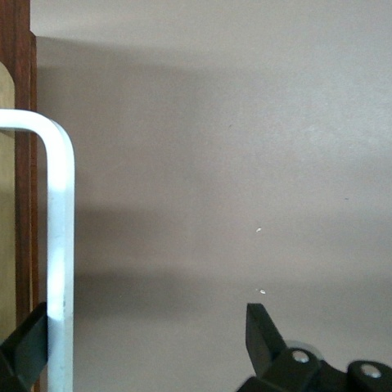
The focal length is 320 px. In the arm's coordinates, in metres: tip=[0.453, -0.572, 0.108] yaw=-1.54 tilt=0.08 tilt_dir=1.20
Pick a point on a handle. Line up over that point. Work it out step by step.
Handle: at (61, 244)
Going straight down, the gripper lands at: (170, 263)
Error right in the picture ≈ -0.032 m
Error up in the picture ≈ 0.047 m
Picture right, in the arm's axes = (cos(yaw), sin(yaw)) = (cos(-1.54), sin(-1.54)) = (0.031, -1.000)
Picture up, in the arm's axes = (-sin(yaw), cos(yaw)) = (1.000, 0.031)
Move = error right × picture right + error up × picture up = -0.032 × (0.031, -1.000) + 0.047 × (1.000, 0.031) = (0.046, 0.033) m
Goal = tip + move = (0.453, -0.572) + (0.046, 0.033) = (0.499, -0.539) m
Distance to move = √(0.046² + 0.033²) = 0.057 m
Lined up already (within 0.02 m)? 0.057 ≥ 0.02, so no
